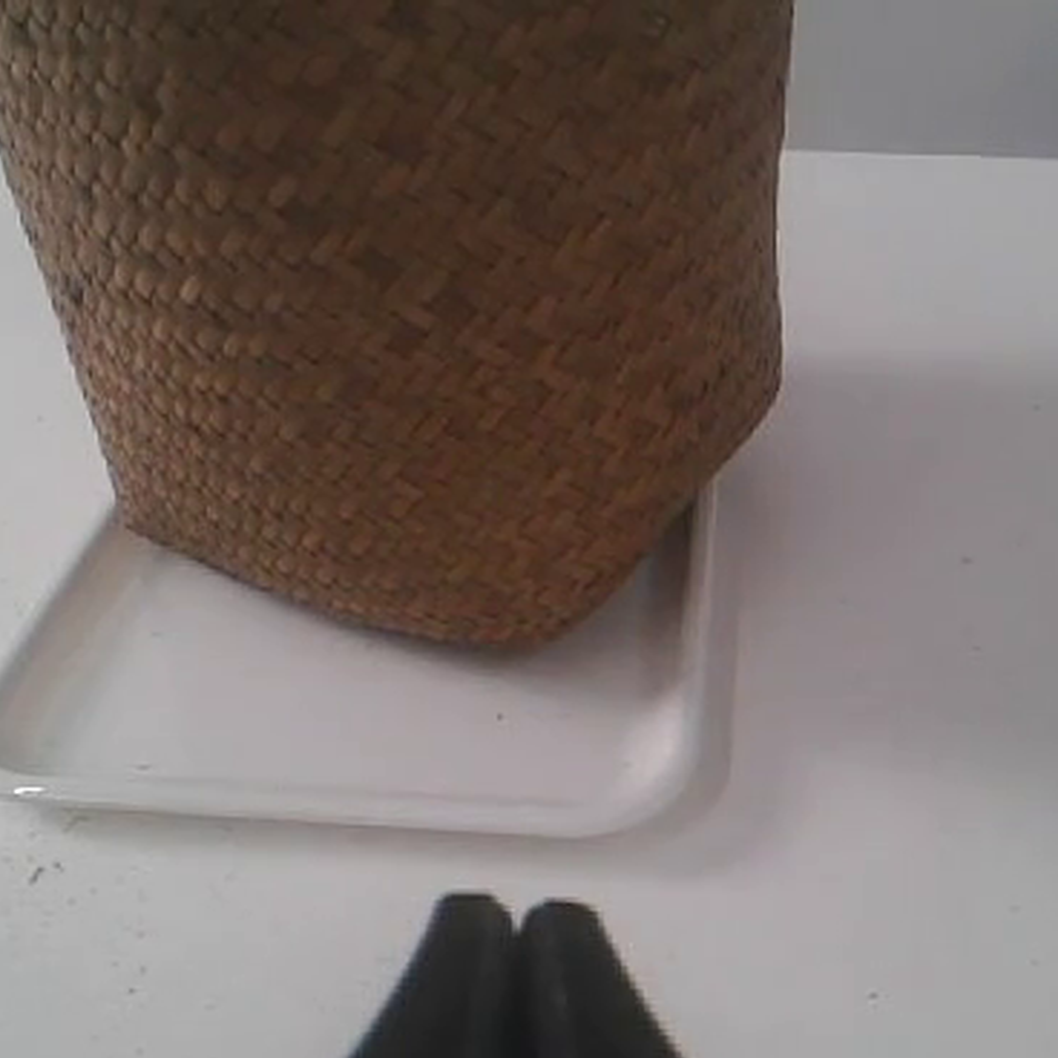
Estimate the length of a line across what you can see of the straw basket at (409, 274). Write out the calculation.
Actual size: about 20.0 cm
Opposite edges: (61, 323), (777, 323)
Apparent size = 777 - 61 = 716 px
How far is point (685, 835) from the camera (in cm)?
34.1
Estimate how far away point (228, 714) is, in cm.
38.8
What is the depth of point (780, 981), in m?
0.306
